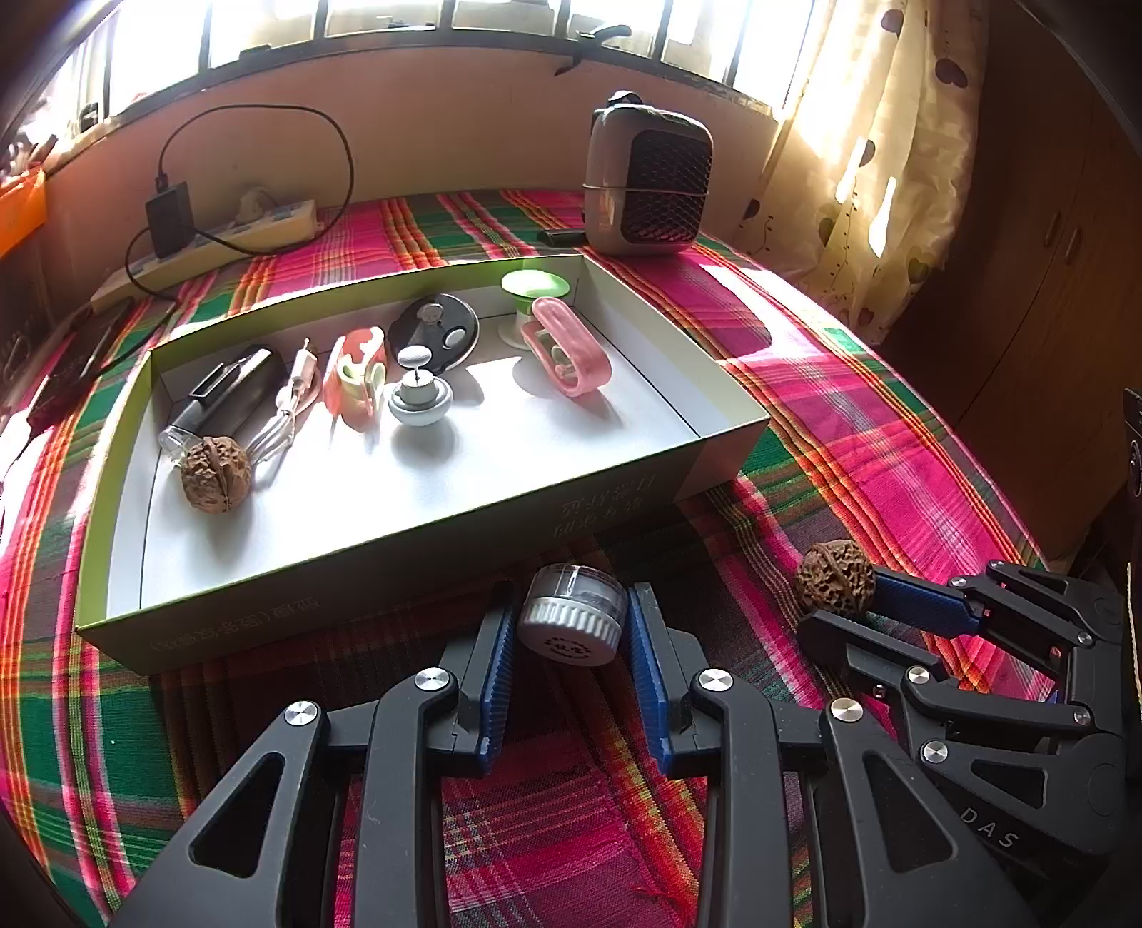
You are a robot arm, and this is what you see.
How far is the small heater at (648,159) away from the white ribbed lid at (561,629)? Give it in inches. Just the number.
13

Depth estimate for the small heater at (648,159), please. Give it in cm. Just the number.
26

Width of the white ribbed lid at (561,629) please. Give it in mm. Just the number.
25

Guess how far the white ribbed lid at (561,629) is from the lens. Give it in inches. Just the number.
4

